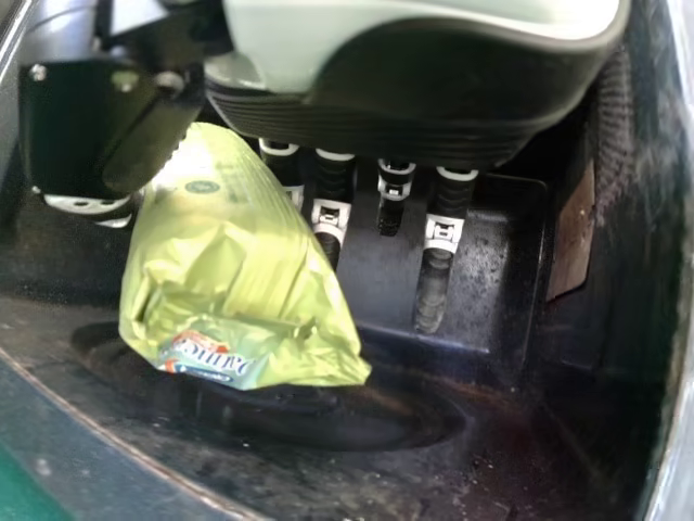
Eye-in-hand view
Based on this photo, what's the distance between the spot at pixel [358, 300] and the spot at pixel [613, 301]? [centimeters] That's roughly 27.8 cm.
What depth does the camera see the spot at pixel [502, 257] at? [centimeters] The spot at pixel [502, 257] sits about 33.0 cm away.
From the camera's viewpoint, is the spot at pixel [79, 455] closer in than the spot at pixel [358, 300]? Yes.
Camera distance of the spot at pixel [285, 505]? [centimeters] Roughly 7.6 cm from the viewpoint.
If you measured from the camera, would the spot at pixel [613, 301] or the spot at pixel [529, 218] be closer? The spot at pixel [613, 301].
How far is the spot at pixel [602, 475] from me, looking through this camera? [centimeters] About 7.2 cm from the camera.
In the actual world, the spot at pixel [529, 218] is how far from the spot at pixel [502, 257]? [centimeters] I get 4.1 cm.
